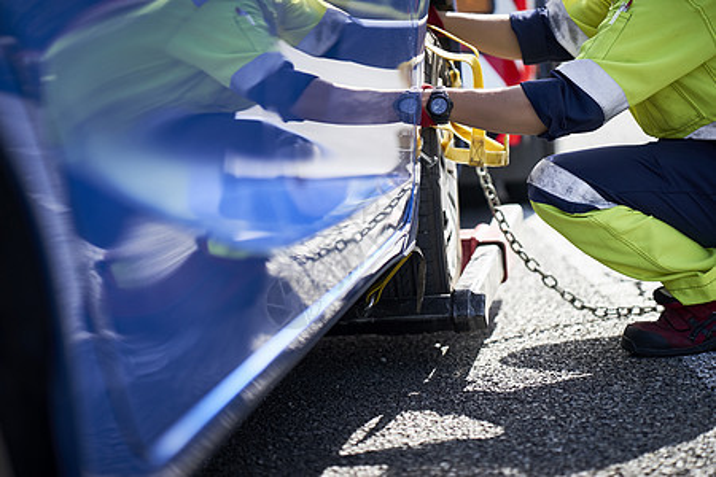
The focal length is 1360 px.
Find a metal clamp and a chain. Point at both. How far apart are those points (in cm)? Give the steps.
Metal clamp: pixel (463, 132), depth: about 269.8 cm
Chain: pixel (538, 267), depth: about 286.9 cm
Gap in the image plane: about 32.2 cm
Depth gap = 286.9 - 269.8 = 17.1 cm
Straight-line distance = sqrt(gap in the image plane^2 + depth gap^2) = sqrt(32.2^2 + 17.1^2) = 36.5 cm
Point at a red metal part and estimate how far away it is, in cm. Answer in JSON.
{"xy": [484, 239], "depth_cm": 293.8}
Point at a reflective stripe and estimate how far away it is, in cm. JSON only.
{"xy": [565, 185], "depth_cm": 261.1}
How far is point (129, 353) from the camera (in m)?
1.582
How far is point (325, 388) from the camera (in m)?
2.511
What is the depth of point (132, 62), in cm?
161.8
